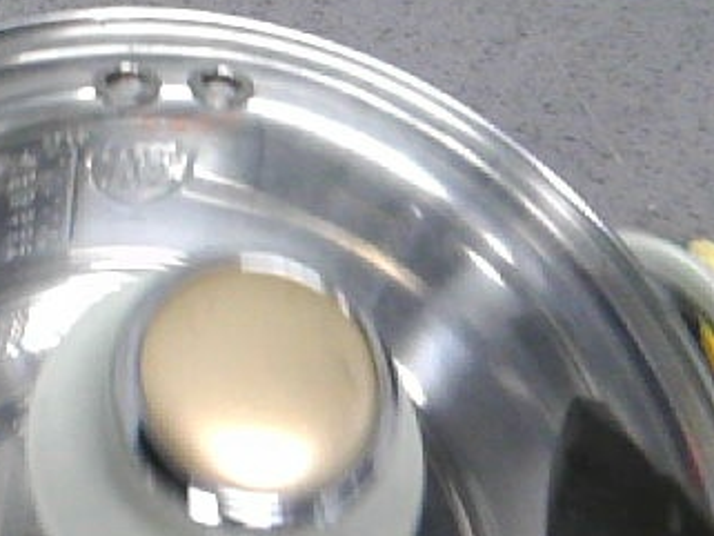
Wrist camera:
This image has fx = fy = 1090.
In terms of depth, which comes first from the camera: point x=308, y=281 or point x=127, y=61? point x=308, y=281
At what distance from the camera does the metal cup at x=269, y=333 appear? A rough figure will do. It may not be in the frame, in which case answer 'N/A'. N/A
